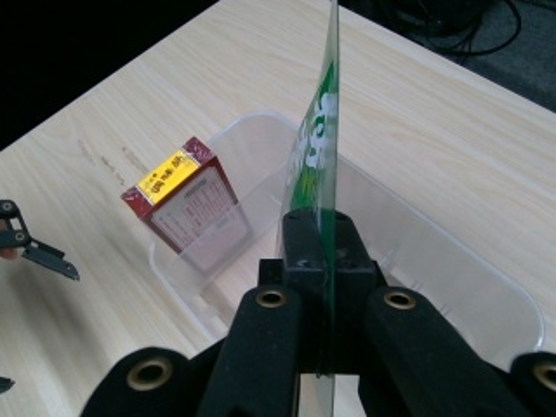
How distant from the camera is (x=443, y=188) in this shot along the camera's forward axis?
0.334 meters

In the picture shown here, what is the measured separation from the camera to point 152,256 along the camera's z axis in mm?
291

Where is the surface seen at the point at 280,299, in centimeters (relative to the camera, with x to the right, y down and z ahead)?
(0.0, 1.7, 7.1)

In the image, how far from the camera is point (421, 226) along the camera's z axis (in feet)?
0.763

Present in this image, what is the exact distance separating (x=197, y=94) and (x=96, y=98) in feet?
0.432

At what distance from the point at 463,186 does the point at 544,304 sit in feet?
0.363

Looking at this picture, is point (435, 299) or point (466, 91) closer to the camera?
point (435, 299)

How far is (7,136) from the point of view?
0.590 metres

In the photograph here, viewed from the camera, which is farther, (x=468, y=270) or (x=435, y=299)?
(x=435, y=299)

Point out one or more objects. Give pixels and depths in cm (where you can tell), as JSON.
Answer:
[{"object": "green packet", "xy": [325, 131]}, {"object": "container", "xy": [449, 261], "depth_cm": 23.4}]

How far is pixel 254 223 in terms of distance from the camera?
31.7 cm

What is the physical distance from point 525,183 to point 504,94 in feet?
0.335

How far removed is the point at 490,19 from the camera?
1.357 metres

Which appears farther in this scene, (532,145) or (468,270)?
(532,145)

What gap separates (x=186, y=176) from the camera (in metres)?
0.225

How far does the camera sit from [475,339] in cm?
26.7

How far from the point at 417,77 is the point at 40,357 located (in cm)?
44.5

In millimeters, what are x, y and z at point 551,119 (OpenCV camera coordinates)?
(255, -83, 350)
